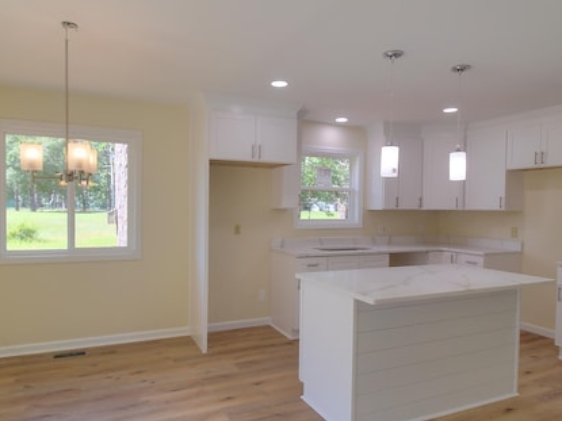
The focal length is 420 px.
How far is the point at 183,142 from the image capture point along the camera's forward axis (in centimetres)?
454

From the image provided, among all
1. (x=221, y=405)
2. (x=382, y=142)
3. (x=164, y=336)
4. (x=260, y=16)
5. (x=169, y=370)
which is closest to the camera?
(x=260, y=16)

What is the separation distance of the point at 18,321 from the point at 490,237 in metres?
5.34

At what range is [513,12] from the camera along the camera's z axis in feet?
7.78

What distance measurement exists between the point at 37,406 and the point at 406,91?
3876mm

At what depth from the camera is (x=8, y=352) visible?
12.5 ft

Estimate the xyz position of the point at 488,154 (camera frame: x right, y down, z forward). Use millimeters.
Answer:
(2422, -640, 5050)

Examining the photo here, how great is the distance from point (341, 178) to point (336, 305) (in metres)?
3.10

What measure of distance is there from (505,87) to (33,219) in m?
4.41

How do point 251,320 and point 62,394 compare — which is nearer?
point 62,394

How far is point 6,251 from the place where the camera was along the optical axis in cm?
385

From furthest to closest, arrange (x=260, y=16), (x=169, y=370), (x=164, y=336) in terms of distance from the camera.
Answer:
(x=164, y=336) → (x=169, y=370) → (x=260, y=16)

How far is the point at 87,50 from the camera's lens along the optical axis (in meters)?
2.95

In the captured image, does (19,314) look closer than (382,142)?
Yes

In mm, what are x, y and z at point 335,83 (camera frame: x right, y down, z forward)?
(455, -1068, 3658)

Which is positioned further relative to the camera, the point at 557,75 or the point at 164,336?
the point at 164,336

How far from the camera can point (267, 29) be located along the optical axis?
2.60 m

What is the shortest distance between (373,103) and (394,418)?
2.93m

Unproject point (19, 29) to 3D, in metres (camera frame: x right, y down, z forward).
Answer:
(-1.59, -1.10, 2.62)

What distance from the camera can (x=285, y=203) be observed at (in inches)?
188

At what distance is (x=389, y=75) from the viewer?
343 centimetres

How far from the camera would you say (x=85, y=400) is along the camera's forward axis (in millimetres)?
2990

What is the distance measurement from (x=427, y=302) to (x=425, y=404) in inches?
27.1
